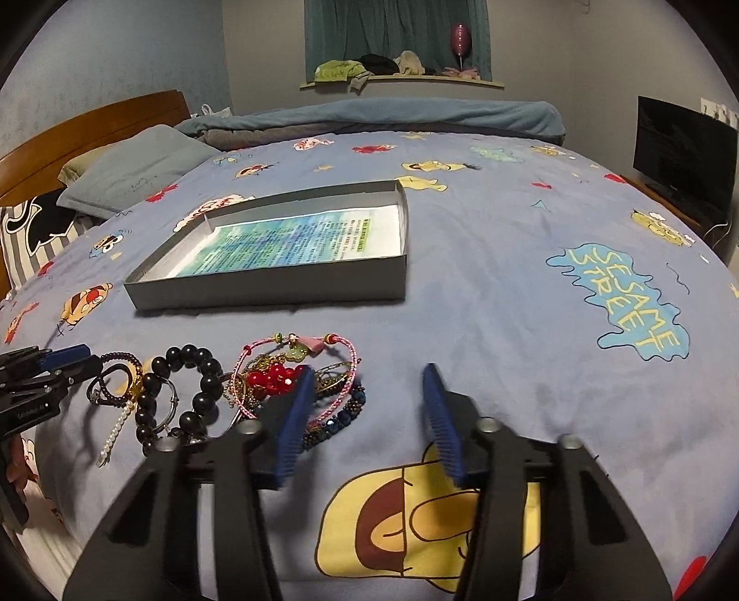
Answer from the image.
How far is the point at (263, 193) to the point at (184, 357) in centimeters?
approximately 40.1 cm
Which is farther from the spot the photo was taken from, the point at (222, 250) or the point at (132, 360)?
the point at (222, 250)
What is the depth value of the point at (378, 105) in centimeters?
approximately 98.0 cm
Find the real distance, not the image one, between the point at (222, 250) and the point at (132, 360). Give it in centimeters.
approximately 18.2 cm
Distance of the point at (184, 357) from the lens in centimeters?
approximately 17.4 cm
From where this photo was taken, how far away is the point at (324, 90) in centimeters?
approximately 179.2 cm
